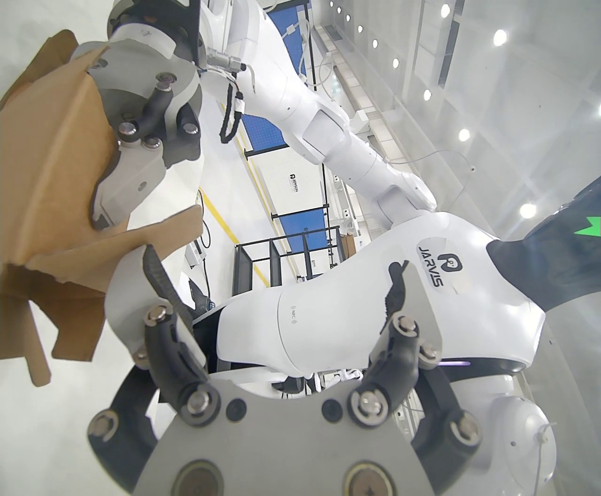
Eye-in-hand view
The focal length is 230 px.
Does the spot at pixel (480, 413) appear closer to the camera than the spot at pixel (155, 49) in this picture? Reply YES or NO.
NO
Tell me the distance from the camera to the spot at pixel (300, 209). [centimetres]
403.0 cm
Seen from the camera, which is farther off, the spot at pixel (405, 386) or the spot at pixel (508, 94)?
the spot at pixel (508, 94)
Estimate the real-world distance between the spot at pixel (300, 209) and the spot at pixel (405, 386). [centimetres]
405.1 cm
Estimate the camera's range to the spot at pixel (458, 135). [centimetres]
346.8 cm
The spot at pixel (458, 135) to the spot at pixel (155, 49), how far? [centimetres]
471.7 cm
